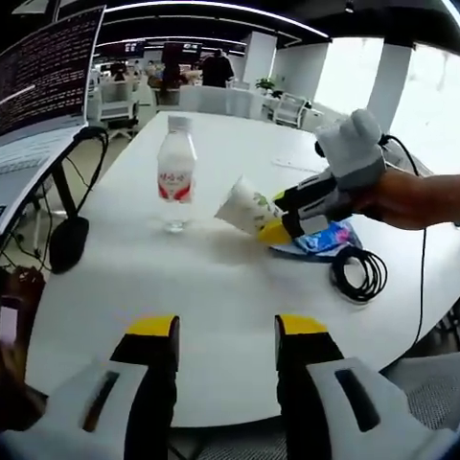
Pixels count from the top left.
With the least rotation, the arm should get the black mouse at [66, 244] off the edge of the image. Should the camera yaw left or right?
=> Right
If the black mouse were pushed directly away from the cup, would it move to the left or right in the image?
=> Left
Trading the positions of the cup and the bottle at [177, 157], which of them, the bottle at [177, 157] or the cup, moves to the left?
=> The cup
